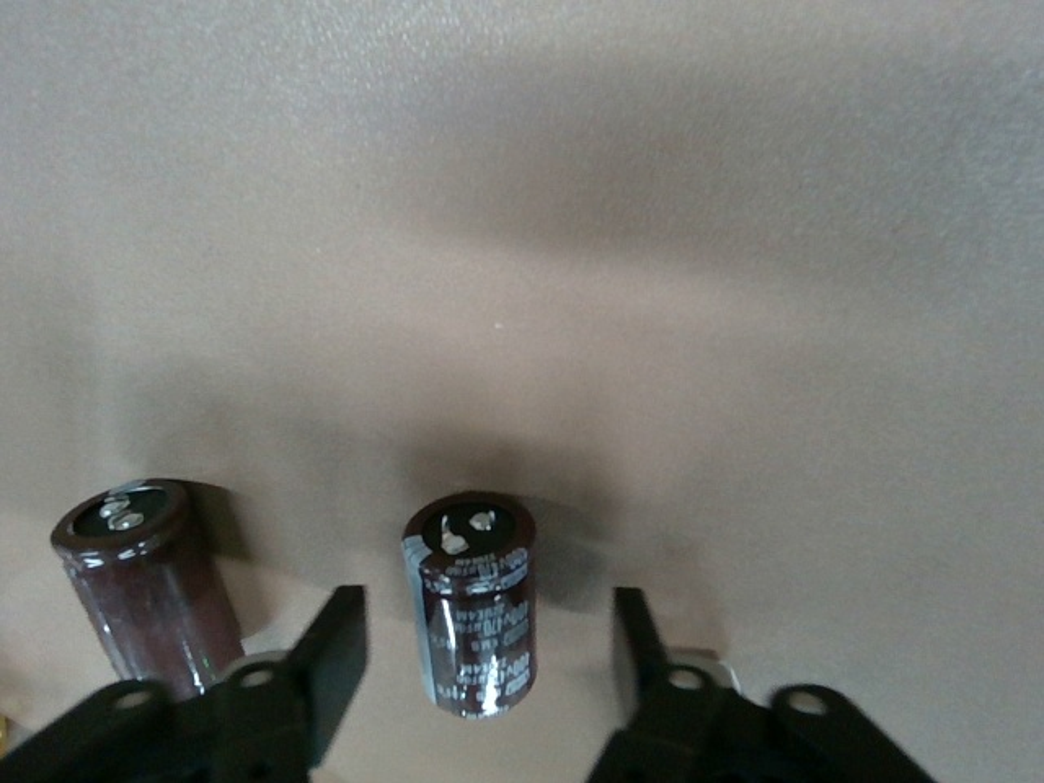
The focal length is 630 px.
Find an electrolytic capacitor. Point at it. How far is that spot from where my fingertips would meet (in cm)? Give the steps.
Where the fingertips would meet: pixel (487, 637), depth: about 16.4 cm
Electrolytic capacitor: pixel (465, 542), depth: about 14.2 cm
Forward = object depth - fingertip depth = 14.2 - 16.4 = -2.2 cm
Right of the fingertips: about -0.3 cm
Down from the fingertips: about -3.0 cm
Straight-line distance = sqrt(forward^2 + right^2 + down^2) = sqrt((-2.2)^2 + (-0.3)^2 + (-3.0)^2) = 3.7 cm
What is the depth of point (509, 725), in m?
0.19
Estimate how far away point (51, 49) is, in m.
0.12
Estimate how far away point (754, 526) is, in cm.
15.1
